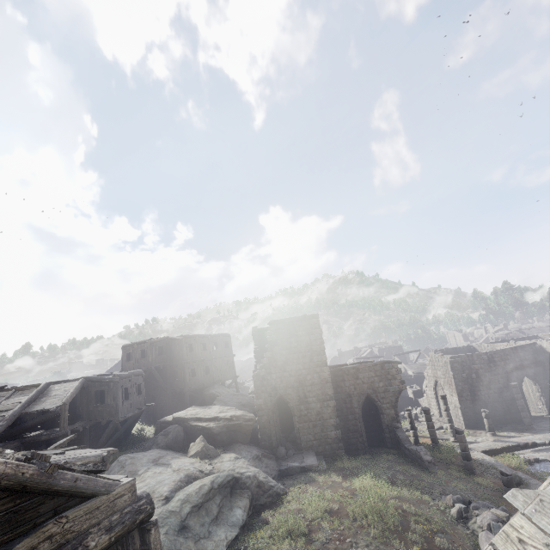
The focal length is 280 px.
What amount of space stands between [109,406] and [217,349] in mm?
16413

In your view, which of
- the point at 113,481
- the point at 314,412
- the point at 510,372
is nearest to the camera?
the point at 113,481

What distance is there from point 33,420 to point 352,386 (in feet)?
71.8

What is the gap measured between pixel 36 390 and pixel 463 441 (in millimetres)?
28729

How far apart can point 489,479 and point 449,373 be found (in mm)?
12920

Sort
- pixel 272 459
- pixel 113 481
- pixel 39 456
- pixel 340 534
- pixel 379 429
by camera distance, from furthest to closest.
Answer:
pixel 379 429 → pixel 272 459 → pixel 340 534 → pixel 39 456 → pixel 113 481

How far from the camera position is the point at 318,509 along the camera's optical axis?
12312 millimetres

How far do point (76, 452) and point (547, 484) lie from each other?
1301 cm

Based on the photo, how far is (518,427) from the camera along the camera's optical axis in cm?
2577

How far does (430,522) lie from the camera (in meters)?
11.6

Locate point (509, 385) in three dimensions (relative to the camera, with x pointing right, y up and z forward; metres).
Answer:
(24.10, -11.36, 28.30)

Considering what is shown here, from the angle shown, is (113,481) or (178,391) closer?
(113,481)

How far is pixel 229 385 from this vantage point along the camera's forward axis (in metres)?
35.8

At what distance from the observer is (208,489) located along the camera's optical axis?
12344 mm

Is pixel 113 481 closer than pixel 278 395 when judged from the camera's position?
Yes

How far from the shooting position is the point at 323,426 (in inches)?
805

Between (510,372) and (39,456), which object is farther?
(510,372)

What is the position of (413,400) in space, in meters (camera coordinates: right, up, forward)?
(18.52, -16.80, 36.69)

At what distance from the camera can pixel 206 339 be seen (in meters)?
34.4

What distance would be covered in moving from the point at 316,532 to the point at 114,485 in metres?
9.57

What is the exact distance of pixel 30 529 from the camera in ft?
13.9

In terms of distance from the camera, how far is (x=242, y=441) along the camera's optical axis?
19.1 meters

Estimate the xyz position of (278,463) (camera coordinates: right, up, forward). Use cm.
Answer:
(20, -1283, 1870)
